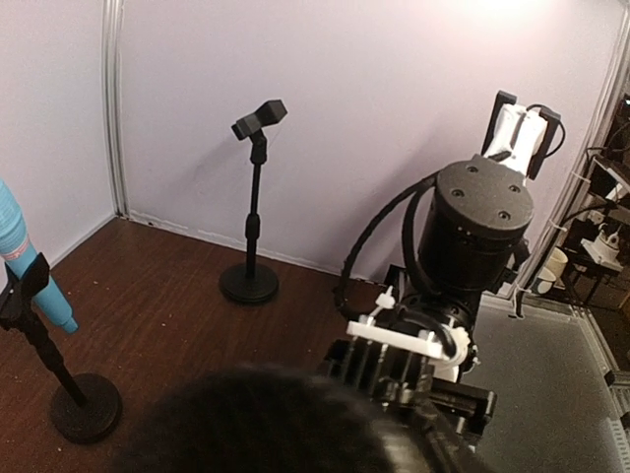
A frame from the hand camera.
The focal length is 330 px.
Q: What's the distance to pixel 133,158 from the camera position? A rough figure will do.
A: Approx. 28 in.
Q: How far is pixel 172,49 from me, looking through this camera? A rough figure will do.
A: Approx. 22 in.
Q: If you measured from the camera, would pixel 558,460 or pixel 47,144 be closer?
A: Pixel 558,460.
